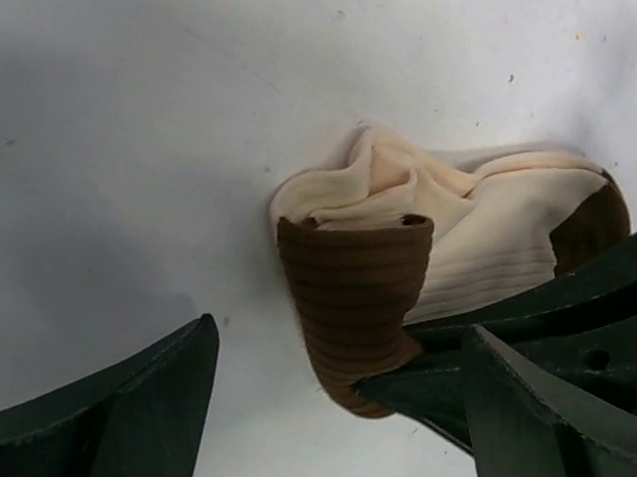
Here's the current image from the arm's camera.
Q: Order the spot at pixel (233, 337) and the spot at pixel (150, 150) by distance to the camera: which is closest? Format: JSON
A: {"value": "spot at pixel (150, 150)"}
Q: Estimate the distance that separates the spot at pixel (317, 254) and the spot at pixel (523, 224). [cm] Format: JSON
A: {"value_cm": 12.8}
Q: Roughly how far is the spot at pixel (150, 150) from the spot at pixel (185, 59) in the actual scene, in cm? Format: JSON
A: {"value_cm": 2.4}
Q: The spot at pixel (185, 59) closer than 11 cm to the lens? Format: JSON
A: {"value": false}
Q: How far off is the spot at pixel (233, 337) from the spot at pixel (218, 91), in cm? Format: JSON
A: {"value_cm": 7.9}
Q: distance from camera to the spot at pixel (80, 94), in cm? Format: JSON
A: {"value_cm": 12.6}
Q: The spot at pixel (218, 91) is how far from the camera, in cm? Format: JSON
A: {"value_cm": 14.4}
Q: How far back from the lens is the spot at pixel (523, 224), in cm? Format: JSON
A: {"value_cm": 24.5}
